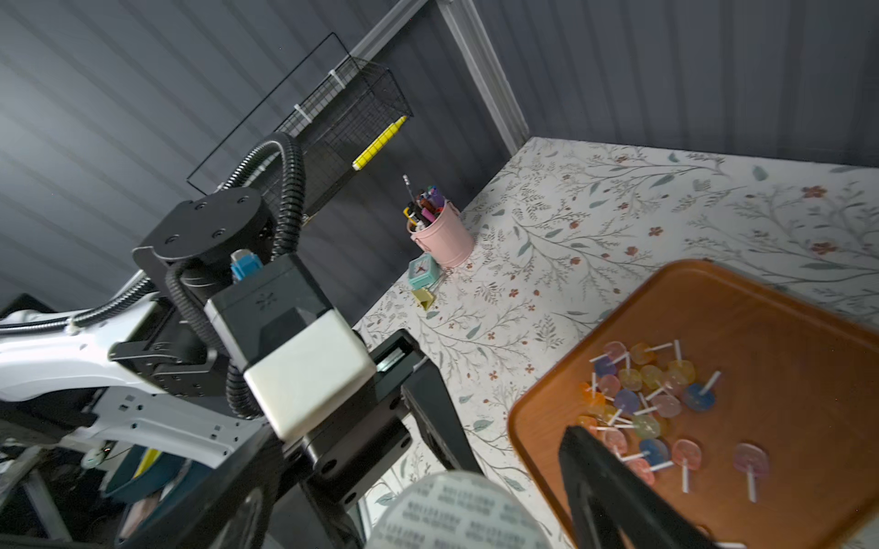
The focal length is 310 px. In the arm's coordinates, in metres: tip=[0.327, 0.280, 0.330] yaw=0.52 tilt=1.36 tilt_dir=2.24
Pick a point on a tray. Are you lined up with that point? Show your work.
Tray: at (713, 294)
Spot straight below the gripper: below the image
Gap right in the image: about 0.180 m
Gap up in the image: about 0.204 m
Image right, in the arm's axes = (cos(yaw), sin(yaw)) = (cos(0.52), sin(0.52)) = (0.868, 0.497)
Image up, in the arm's axes = (-sin(yaw), cos(yaw)) = (-0.497, 0.868)
Move = gap right * image right + gap up * image up = 0.180 * (0.868, 0.497) + 0.204 * (-0.497, 0.868) = (0.055, 0.267) m
Target = tip + move = (0.327, 0.280) + (0.055, 0.267) = (0.382, 0.547) m
Distance to move = sqrt(0.055^2 + 0.267^2) = 0.273 m
Lined up (within 0.02 m)? 0.273 >= 0.02, so no
